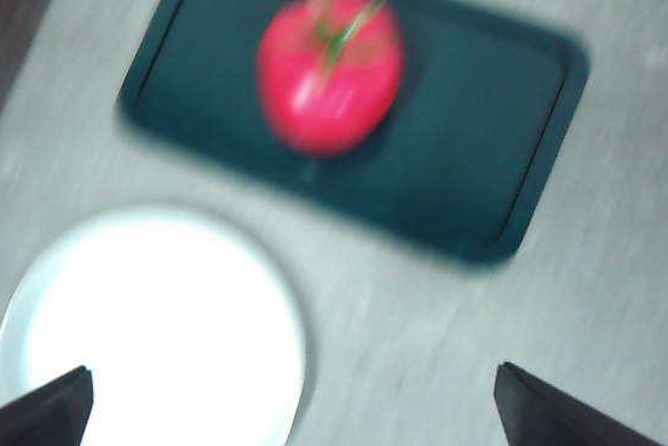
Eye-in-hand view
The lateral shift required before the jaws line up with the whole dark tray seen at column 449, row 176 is 9.4 cm to the right.
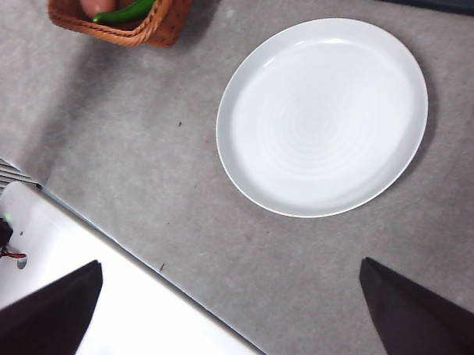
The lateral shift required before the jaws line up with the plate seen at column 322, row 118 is 8.3 cm to the right.
